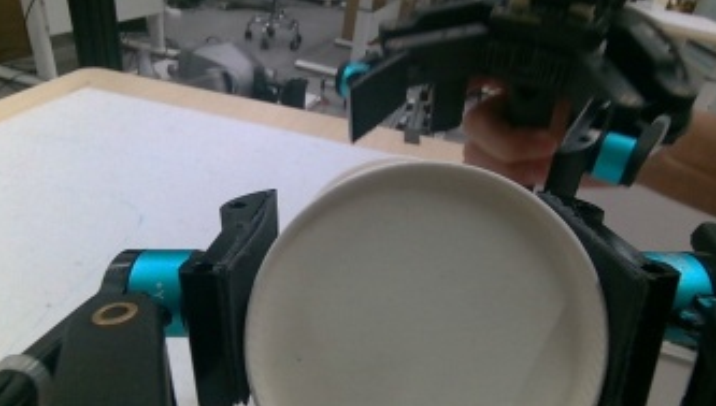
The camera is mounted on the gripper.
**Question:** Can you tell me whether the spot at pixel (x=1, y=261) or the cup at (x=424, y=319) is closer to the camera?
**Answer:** cup at (x=424, y=319)

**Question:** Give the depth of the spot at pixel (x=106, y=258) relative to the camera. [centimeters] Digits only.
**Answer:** 31.1

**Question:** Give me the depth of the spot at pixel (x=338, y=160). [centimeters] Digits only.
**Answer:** 48.8

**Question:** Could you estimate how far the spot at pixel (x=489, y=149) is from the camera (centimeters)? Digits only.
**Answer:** 23.8

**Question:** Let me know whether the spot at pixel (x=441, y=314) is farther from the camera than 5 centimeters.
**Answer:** Yes.

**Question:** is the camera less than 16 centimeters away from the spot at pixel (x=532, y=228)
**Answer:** Yes.

